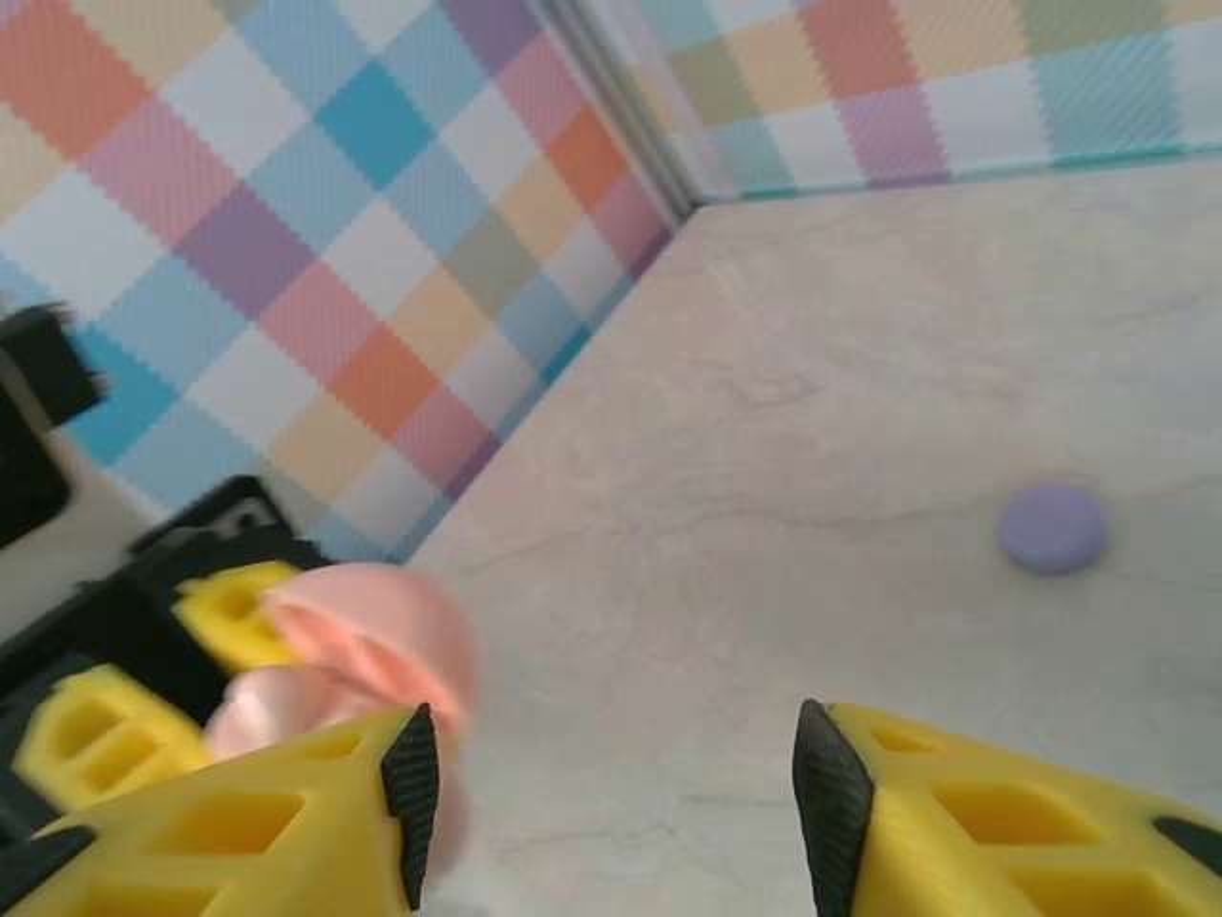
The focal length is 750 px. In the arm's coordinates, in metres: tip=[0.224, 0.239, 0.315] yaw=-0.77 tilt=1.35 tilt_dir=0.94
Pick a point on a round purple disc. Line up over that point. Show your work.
Round purple disc: at (1051, 526)
Going straight down, the gripper lands: below the picture
Error right in the picture ≈ 0.092 m
Error up in the picture ≈ 0.220 m
Picture right, in the arm's axes = (cos(yaw), sin(yaw)) = (cos(-0.77), sin(-0.77)) = (0.718, -0.696)
Picture up, in the arm's axes = (-sin(yaw), cos(yaw)) = (0.696, 0.718)
Move = error right × picture right + error up × picture up = 0.092 × (0.718, -0.696) + 0.220 × (0.696, 0.718) = (0.219, 0.094) m
Target = tip + move = (0.224, 0.239) + (0.219, 0.094) = (0.443, 0.333) m
Length of the move = √(0.219² + 0.094²) = 0.238 m
Already lined up (within 0.02 m)? 0.238 ≥ 0.02, so no
